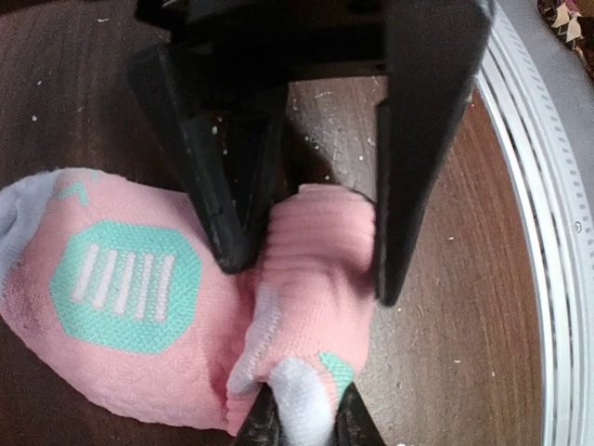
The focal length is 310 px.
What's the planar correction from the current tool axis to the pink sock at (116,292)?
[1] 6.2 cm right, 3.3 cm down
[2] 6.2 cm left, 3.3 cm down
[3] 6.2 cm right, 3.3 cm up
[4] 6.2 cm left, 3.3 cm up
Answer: [4] 6.2 cm left, 3.3 cm up
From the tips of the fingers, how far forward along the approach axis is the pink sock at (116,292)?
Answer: 0.8 cm
